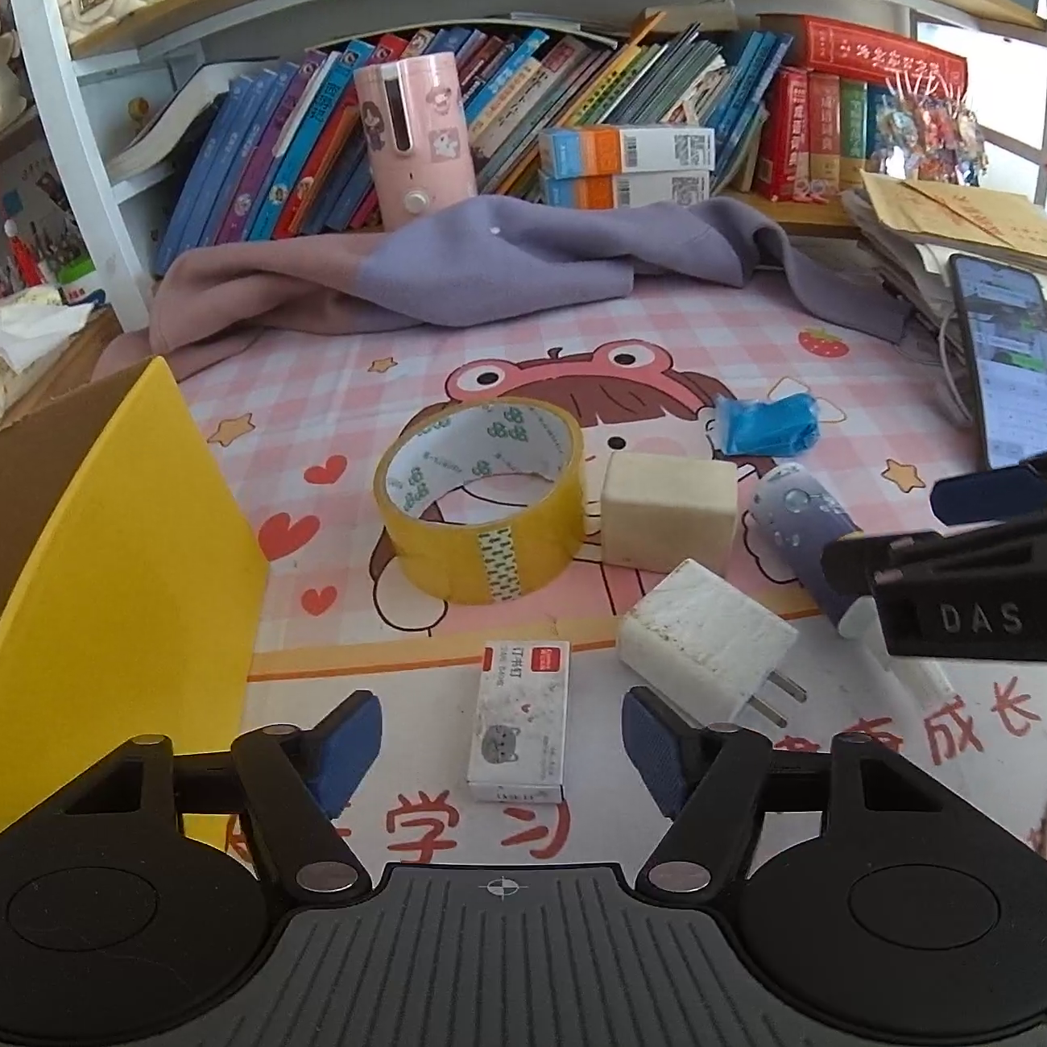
the small box span across: 0.030 meters
depth to the small box: 0.188 meters
